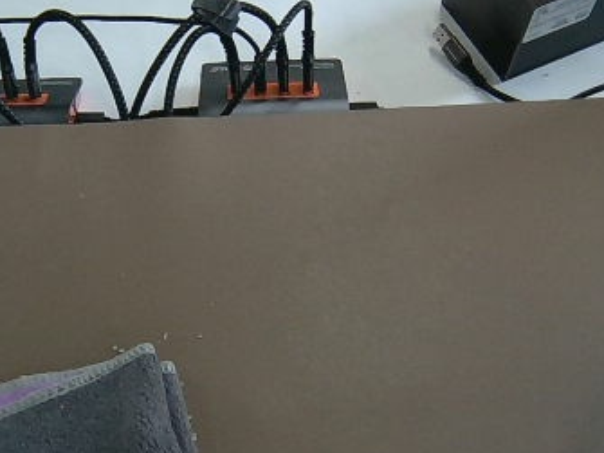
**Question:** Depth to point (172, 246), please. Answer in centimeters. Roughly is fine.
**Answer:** Along the camera's viewing axis, point (172, 246) is 39 centimeters out.

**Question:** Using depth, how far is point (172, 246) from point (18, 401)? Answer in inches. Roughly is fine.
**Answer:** The Euclidean distance from point (172, 246) to point (18, 401) measures 4 inches.

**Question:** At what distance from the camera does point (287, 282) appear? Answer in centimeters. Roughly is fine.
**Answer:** Looking through the camera, point (287, 282) is about 39 centimeters away.

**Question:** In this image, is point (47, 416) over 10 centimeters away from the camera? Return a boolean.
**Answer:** true

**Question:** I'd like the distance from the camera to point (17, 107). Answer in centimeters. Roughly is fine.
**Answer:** From where the picture was taken, point (17, 107) is about 52 centimeters away.

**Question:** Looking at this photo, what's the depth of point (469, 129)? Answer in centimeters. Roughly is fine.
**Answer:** Point (469, 129) sits 43 centimeters from the camera.

